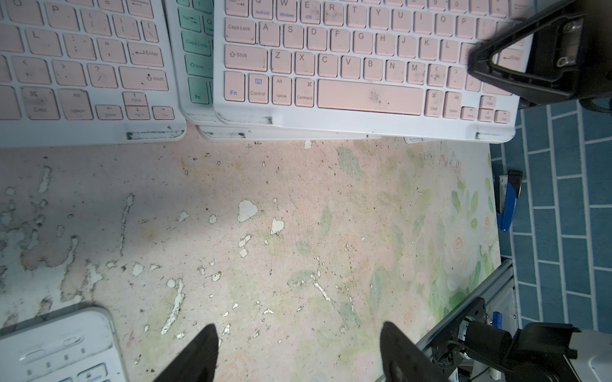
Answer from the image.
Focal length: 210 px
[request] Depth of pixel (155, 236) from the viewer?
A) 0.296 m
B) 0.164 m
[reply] B
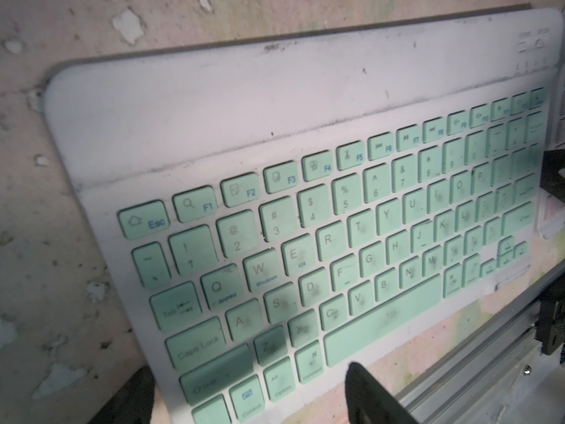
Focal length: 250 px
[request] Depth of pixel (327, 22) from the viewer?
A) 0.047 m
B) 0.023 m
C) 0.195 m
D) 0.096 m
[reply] D
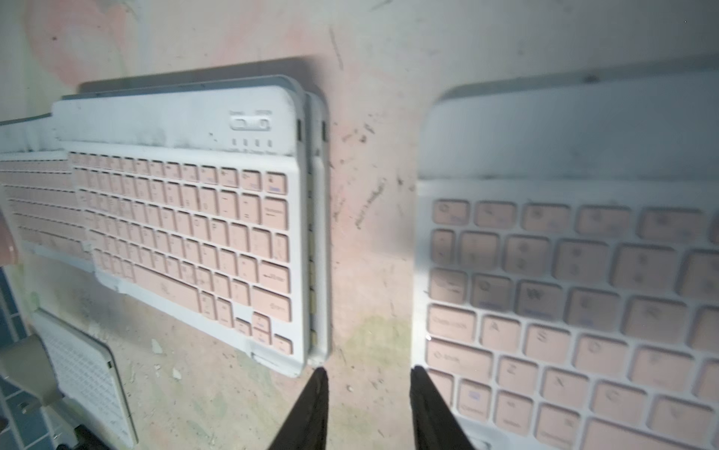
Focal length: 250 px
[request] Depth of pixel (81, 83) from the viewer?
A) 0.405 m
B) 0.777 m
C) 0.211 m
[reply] C
